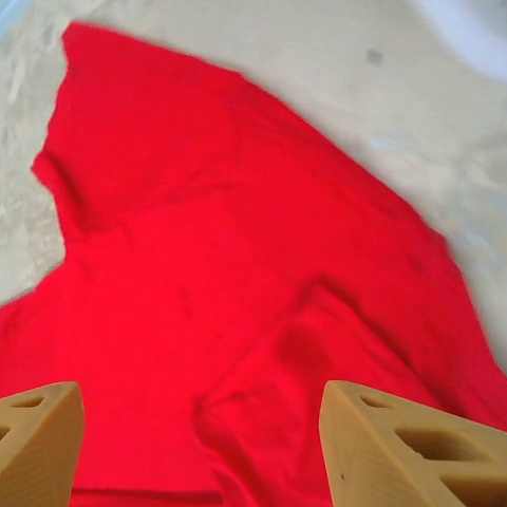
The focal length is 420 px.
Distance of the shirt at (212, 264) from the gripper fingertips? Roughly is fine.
23 cm.

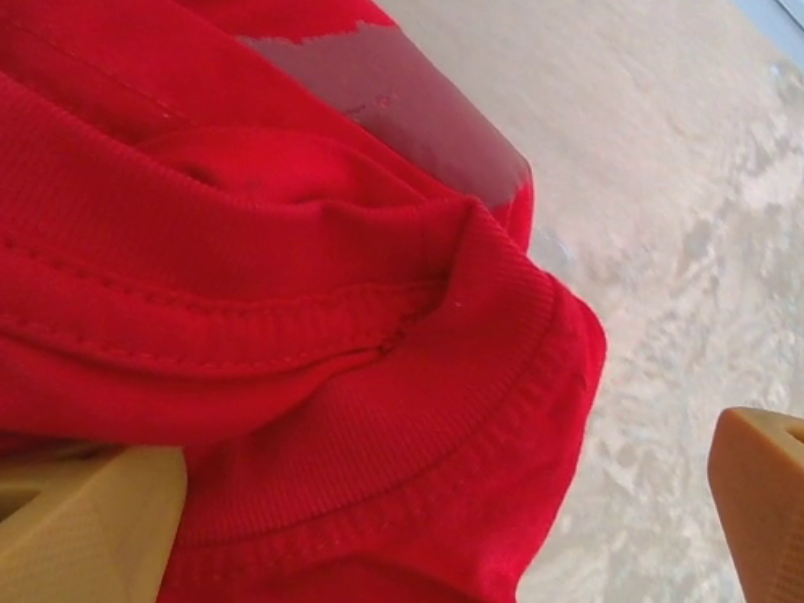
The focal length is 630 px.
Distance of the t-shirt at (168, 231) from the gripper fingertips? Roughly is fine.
5 cm.

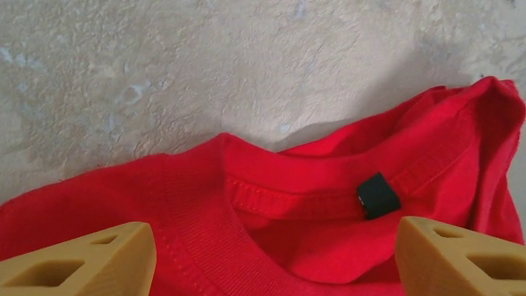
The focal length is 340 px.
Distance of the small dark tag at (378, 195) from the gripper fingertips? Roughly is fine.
7 cm.

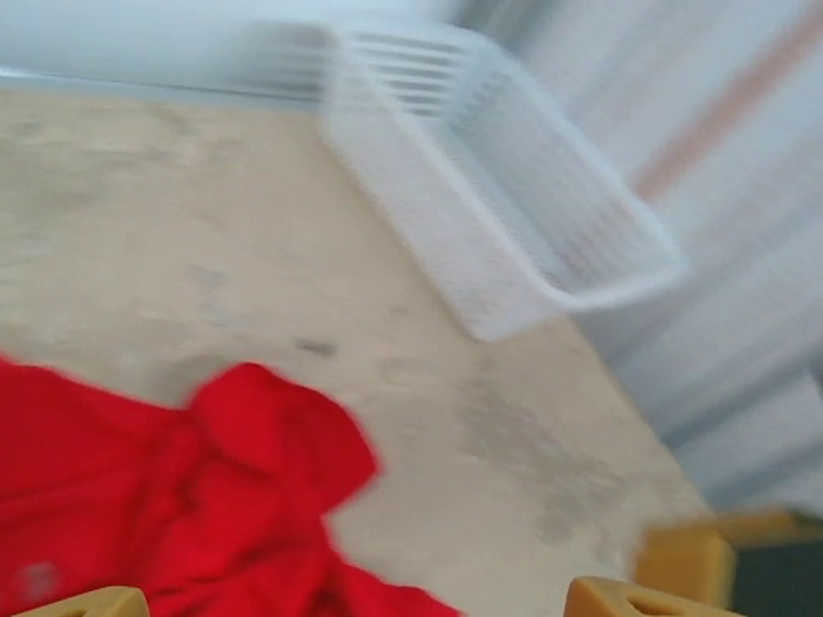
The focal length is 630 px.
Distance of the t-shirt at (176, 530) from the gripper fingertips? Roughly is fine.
23 cm.

